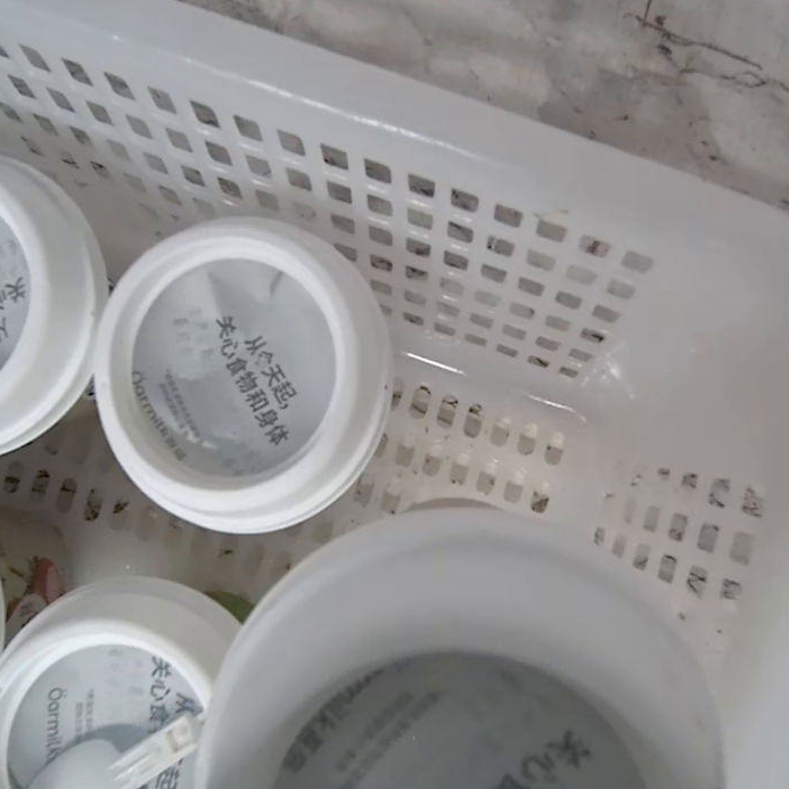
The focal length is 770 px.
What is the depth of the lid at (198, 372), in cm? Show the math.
Actual size ≈ 6.6 cm
Edges: (97, 365), (387, 385)
Apparent size = √((387 - 97)² + (385 - 365)²) = 291 px
Depth = focal length × actual size / apparent size = 770 × 6.6 / 291 = 17.5 cm
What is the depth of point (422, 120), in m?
0.16
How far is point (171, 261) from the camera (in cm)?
17.7
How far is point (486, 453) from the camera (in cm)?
25.7
